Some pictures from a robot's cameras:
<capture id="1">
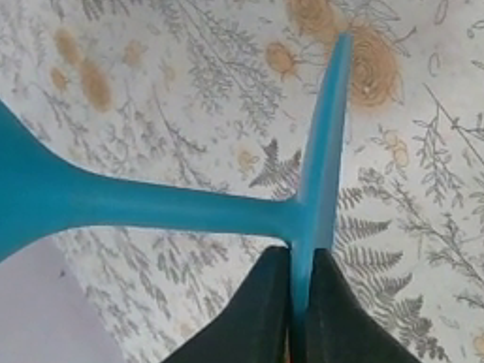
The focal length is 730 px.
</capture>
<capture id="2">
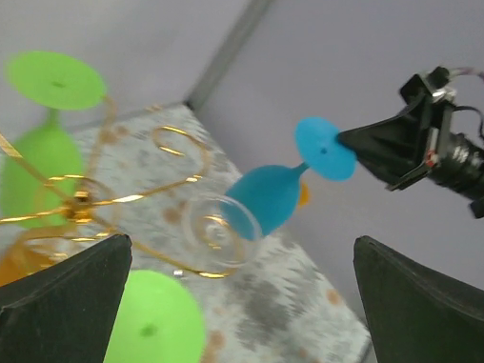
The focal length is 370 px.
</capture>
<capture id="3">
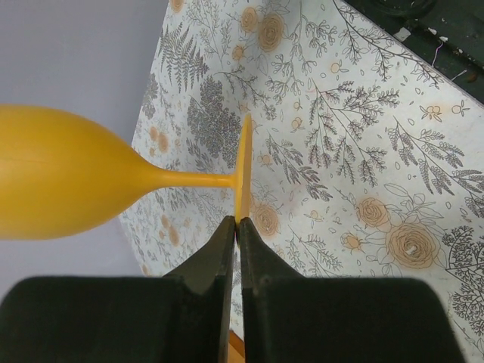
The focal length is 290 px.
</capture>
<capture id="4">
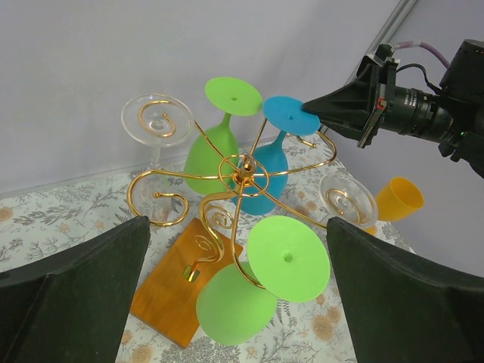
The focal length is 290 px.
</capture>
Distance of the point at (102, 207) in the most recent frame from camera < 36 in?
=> Yes.
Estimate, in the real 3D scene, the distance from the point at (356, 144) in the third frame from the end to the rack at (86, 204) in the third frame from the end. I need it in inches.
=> 10.3 in.
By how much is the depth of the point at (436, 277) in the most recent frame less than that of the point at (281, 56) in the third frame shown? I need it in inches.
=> 9.7 in.
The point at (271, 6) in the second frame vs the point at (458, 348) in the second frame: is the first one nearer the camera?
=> No.
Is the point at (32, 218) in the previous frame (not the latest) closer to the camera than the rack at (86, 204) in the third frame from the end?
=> Yes.
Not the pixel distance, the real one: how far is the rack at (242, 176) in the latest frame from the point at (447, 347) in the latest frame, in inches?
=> 9.9 in.
